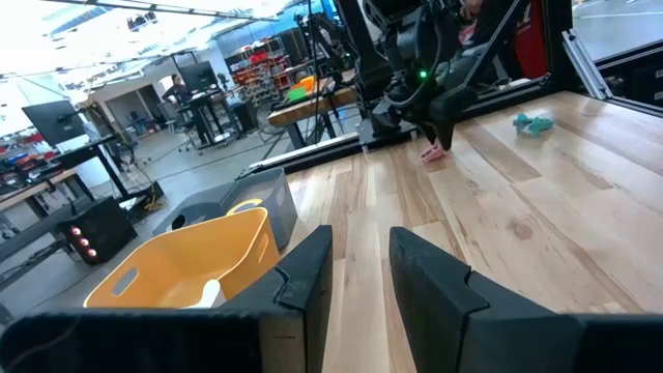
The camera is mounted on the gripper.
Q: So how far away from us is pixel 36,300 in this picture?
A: 108.4 inches
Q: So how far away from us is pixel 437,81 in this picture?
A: 20.8 inches
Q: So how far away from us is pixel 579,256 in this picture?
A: 11.8 inches
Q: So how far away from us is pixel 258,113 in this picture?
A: 197.8 inches
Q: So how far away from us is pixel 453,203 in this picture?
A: 17.6 inches
